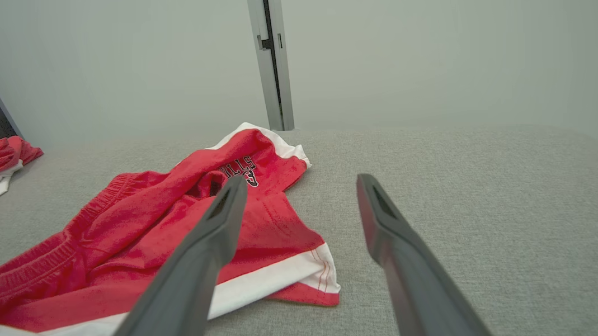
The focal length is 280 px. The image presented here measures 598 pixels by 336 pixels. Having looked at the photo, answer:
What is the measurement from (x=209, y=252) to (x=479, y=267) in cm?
22.8

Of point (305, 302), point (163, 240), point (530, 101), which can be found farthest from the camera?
point (530, 101)

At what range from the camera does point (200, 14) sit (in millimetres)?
687

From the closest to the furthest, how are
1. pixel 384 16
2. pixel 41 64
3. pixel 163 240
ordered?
pixel 163 240 < pixel 384 16 < pixel 41 64

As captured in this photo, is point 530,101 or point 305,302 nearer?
point 305,302

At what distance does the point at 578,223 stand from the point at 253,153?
0.338 metres

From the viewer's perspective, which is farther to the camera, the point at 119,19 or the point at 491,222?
the point at 119,19

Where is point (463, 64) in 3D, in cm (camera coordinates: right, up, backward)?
(39.8, 25.2, -66.6)

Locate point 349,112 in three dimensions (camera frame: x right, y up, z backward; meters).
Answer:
(0.142, 0.155, -0.768)

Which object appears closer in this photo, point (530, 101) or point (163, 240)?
point (163, 240)

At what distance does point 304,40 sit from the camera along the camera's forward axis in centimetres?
68.8

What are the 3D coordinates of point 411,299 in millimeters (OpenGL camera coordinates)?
(26, -30, -64)

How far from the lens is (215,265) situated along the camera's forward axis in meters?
0.080

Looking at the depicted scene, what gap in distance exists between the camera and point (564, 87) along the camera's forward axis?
0.661 meters

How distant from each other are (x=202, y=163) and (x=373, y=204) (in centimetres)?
24.1

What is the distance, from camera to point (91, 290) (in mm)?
205

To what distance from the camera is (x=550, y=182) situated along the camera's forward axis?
0.303 meters

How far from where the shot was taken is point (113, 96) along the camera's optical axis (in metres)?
0.841

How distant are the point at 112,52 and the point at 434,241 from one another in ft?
3.055

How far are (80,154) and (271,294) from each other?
49.5 centimetres

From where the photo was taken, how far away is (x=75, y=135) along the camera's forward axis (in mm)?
939

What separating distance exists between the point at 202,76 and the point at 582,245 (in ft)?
2.670

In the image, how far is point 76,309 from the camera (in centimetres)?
20.0
